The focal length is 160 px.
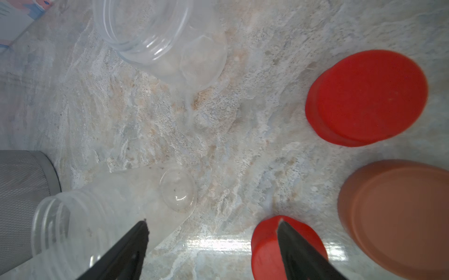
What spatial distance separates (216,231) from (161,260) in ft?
0.338

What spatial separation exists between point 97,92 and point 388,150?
396 mm

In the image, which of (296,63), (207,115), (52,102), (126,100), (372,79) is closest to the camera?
(372,79)

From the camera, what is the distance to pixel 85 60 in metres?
0.294

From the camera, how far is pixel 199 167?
0.667 ft

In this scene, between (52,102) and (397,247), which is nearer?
(397,247)

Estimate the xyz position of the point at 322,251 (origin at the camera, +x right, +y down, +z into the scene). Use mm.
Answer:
(100, 95, 144)

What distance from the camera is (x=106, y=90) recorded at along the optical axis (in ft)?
0.891

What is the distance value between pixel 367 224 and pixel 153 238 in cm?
21.5

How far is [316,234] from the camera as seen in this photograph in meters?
0.152

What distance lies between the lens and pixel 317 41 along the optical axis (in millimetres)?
154

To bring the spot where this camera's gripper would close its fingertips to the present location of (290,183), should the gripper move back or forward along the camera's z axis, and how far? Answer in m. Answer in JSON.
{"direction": "forward", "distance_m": 0.068}

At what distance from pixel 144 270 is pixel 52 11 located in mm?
522

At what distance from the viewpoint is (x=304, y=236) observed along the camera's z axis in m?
0.142

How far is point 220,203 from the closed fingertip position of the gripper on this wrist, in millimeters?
100

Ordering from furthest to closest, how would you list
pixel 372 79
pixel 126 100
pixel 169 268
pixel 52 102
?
pixel 52 102, pixel 126 100, pixel 169 268, pixel 372 79

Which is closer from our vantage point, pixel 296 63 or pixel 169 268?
pixel 296 63

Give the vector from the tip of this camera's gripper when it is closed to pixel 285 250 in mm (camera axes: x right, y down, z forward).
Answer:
(38, 5, -10)

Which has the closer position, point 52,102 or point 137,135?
point 137,135

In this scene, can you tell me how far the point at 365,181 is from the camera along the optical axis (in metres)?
0.125

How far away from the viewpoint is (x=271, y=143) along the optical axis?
17.0cm

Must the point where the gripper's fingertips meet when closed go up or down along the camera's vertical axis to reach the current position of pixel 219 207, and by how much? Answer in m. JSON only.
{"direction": "down", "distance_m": 0.026}

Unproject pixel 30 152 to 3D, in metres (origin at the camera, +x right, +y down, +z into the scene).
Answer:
(-0.393, 0.025, 0.335)

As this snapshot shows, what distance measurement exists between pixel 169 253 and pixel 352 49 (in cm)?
30.7

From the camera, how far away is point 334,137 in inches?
5.29

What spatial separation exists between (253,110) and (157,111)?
137 millimetres

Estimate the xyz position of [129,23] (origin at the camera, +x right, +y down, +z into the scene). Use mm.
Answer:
(-67, -86, 124)
